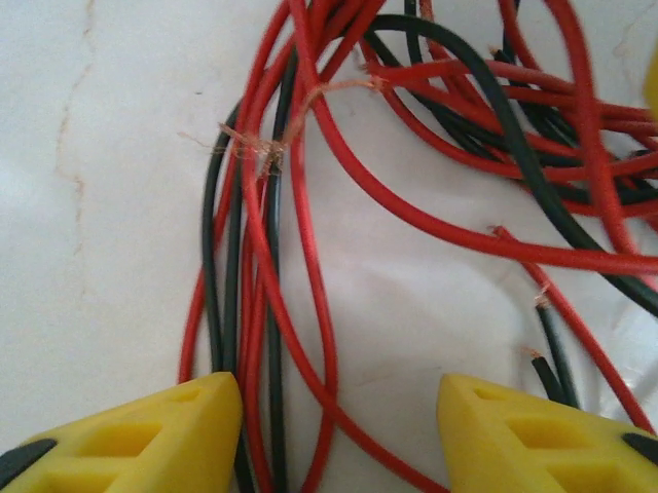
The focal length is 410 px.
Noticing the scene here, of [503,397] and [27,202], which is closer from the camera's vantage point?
[503,397]

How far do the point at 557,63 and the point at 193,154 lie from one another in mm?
110

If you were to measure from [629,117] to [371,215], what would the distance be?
0.069 meters

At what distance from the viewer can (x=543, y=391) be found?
98 mm

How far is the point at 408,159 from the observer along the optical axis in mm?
113

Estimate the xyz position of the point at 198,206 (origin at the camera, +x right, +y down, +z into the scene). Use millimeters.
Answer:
(-36, -11, 112)

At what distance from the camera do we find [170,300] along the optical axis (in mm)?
106

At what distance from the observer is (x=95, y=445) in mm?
65

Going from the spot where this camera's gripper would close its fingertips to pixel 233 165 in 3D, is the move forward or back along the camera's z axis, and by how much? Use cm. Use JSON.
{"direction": "forward", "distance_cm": 1.9}

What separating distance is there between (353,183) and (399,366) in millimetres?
50

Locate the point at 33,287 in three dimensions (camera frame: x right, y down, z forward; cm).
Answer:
(-8.0, 1.1, 10.8)

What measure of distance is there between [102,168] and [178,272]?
0.039m

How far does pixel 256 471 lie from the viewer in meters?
0.096

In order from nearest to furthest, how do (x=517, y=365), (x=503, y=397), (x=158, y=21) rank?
(x=503, y=397) → (x=517, y=365) → (x=158, y=21)

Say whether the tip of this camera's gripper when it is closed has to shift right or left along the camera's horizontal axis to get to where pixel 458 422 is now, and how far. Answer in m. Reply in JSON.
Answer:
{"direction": "right", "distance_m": 0.024}

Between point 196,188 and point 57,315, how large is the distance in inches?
1.96

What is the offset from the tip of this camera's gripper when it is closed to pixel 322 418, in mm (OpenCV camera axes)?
(-3, 7, 5)

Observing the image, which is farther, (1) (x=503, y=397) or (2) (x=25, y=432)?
(2) (x=25, y=432)

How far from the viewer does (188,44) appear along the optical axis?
124 mm

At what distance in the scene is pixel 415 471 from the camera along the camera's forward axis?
0.094m

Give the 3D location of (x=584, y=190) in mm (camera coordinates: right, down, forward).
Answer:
(67, -15, 106)

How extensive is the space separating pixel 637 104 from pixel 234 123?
0.115m

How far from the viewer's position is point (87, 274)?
10.9cm

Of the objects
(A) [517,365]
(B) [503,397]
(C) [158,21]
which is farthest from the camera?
(C) [158,21]

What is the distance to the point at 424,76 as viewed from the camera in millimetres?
94

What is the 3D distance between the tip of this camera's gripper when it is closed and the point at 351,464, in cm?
1.8

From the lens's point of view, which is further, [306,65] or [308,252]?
[308,252]
